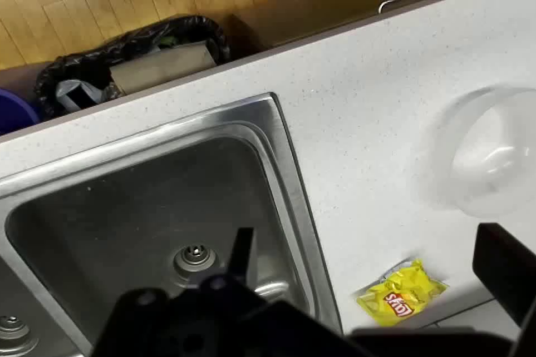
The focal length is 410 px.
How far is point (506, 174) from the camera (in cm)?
68.2
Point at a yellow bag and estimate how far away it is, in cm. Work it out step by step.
Pixel: (398, 298)
Edge pixels: (370, 315), (428, 277)
Span in pixels = √((428 − 370)² + (315 − 277)²) = 69 px
Physical span ≈ 13.0 cm
Distance from the camera = focal length × physical span ÷ span in pixels = 410 × 13.0 ÷ 69 = 77.2 cm
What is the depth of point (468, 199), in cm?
67.2
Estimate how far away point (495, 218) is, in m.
0.752
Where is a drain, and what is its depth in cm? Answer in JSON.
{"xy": [4, 338], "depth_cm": 78.9}
